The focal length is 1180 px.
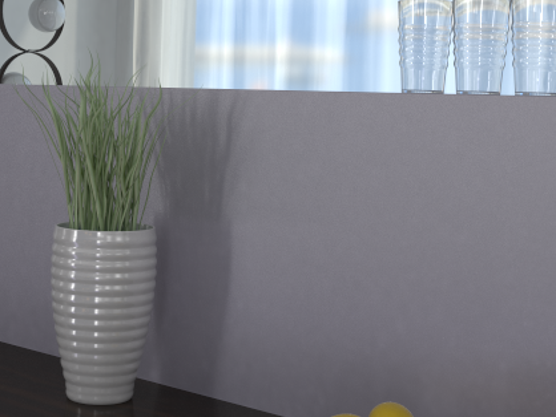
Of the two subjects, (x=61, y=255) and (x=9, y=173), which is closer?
(x=61, y=255)

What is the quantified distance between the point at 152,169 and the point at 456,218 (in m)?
0.53

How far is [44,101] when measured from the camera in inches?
76.3

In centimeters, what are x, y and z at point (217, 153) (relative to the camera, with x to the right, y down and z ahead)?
(-9, -8, 169)

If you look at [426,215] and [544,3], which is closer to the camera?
[544,3]

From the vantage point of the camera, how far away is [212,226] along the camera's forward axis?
5.60ft

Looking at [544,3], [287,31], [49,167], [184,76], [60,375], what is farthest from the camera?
[184,76]

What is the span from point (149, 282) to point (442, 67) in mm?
503

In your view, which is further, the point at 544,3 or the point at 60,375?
the point at 60,375

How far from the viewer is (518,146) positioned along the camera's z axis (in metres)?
1.39

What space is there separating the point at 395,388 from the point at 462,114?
0.36m

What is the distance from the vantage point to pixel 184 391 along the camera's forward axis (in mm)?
1749

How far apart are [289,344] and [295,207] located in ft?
0.62

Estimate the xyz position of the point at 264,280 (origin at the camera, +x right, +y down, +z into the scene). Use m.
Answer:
(-0.02, 0.10, 1.65)

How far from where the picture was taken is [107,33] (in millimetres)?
6177

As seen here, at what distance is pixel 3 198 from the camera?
2.02 m

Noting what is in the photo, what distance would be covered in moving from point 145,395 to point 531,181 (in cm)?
66

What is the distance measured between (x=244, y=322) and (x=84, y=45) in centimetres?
461

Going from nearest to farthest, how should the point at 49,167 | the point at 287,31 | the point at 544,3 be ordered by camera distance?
the point at 544,3, the point at 49,167, the point at 287,31

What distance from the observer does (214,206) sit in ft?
5.58

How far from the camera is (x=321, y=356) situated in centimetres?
159

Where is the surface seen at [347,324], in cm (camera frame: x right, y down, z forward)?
(9, 15, 156)

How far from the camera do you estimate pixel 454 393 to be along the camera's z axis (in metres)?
1.46
